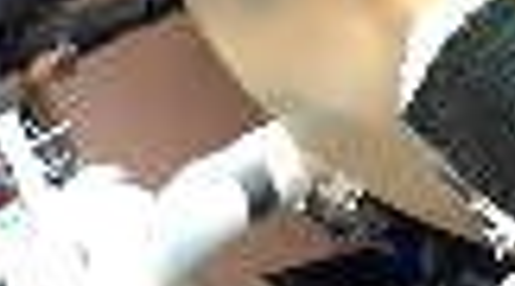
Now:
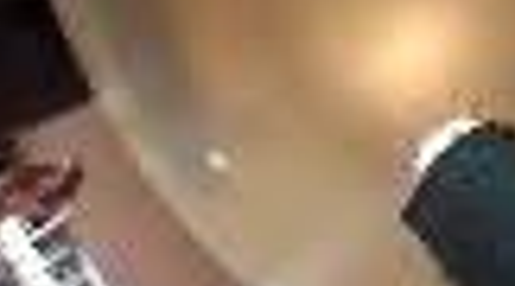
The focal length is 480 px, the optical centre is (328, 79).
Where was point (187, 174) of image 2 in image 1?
[235, 14]
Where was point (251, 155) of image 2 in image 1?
out of view
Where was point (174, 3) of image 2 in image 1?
out of view
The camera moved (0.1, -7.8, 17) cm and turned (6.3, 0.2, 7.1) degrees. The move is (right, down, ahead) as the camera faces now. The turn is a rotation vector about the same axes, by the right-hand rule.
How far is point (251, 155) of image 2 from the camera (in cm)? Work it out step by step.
In image 1: out of view, so can't triangulate
Estimated depth ~ 30.3 cm
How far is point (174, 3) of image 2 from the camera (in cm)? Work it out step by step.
In image 1: out of view, so can't triangulate
Estimated depth ~ 29.4 cm
